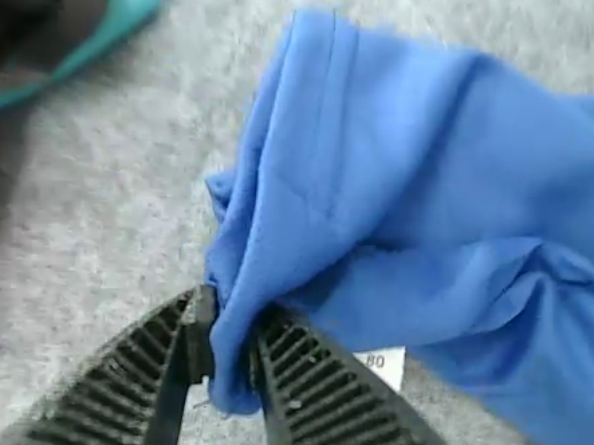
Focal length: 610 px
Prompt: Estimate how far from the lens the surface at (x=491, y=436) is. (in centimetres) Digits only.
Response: 20.5

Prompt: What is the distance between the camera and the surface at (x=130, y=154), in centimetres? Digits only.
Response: 19.4

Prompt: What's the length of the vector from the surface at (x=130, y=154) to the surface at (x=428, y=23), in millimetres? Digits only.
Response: 107

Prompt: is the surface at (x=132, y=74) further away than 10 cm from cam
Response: Yep

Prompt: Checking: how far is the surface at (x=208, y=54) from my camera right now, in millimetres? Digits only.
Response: 196

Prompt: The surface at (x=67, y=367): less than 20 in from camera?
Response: Yep

